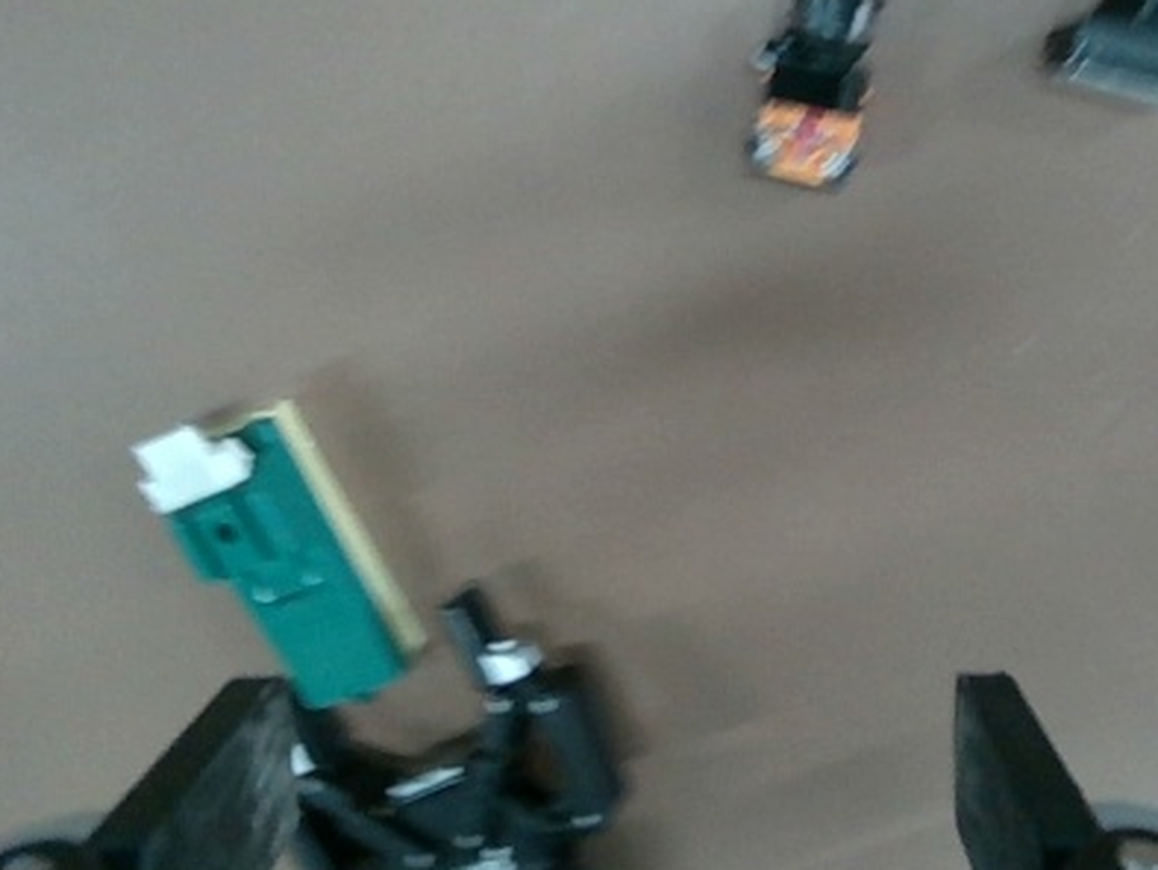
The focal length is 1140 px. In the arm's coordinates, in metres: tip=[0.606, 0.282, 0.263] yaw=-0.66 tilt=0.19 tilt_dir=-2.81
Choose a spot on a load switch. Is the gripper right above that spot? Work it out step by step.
Load switch: pixel (280, 559)
Going straight down, the gripper lands at: (734, 263)
Offset right in the picture ≈ -0.173 m
Offset up in the picture ≈ -0.109 m
Picture right, in the arm's axes = (cos(yaw), sin(yaw)) = (cos(-0.66), sin(-0.66)) = (0.790, -0.613)
Picture up, in the arm's axes = (-sin(yaw), cos(yaw)) = (0.613, 0.790)
Move = offset right · picture right + offset up · picture up = -0.173 · (0.790, -0.613) + (-0.109) · (0.613, 0.790) = (-0.203, 0.020) m
Target = tip + move = (0.606, 0.282) + (-0.203, 0.020) = (0.403, 0.302) m
Length of the move = √((-0.203)² + 0.020²) = 0.204 m
Lined up (within 0.02 m)? 0.204 ≥ 0.02, so no
